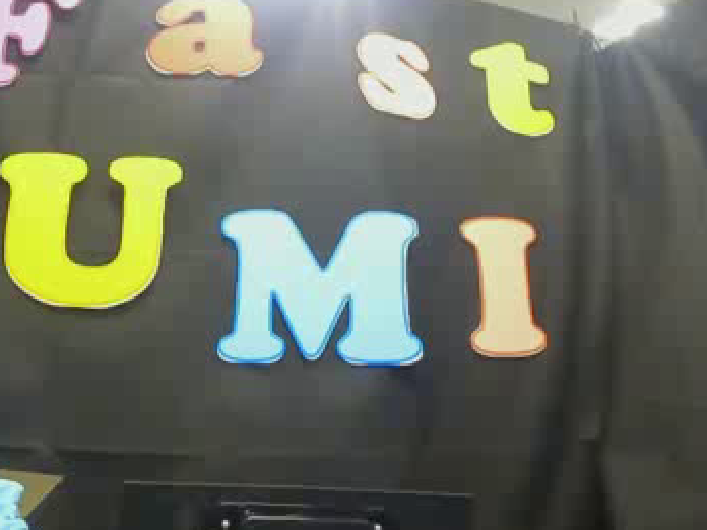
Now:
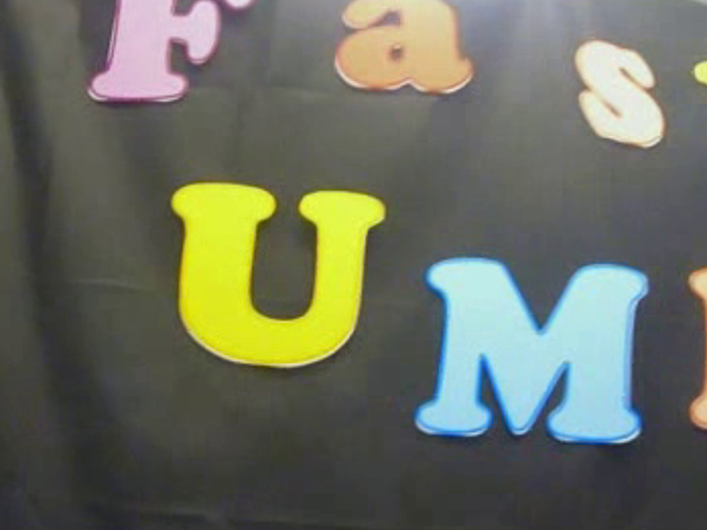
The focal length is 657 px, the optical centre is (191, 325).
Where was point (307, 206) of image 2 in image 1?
[116, 169]
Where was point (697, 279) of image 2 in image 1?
[468, 227]
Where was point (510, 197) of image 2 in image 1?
[296, 161]
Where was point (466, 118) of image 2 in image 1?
[257, 97]
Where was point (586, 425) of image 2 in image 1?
[371, 350]
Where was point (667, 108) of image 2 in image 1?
[440, 87]
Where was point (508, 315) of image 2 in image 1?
[294, 257]
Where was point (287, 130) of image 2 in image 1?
[102, 110]
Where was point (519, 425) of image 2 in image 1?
[310, 352]
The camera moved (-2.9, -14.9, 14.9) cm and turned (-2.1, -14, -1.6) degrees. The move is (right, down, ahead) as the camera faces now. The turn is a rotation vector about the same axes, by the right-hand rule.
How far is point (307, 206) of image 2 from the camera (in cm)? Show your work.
Same point in image 1: (116, 169)
Lens distortion: too large to triangulate
Depth ≈ 98.5 cm
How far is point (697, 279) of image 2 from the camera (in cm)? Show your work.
Same point in image 1: (468, 227)
Lens distortion: too large to triangulate
Depth ≈ 80.9 cm
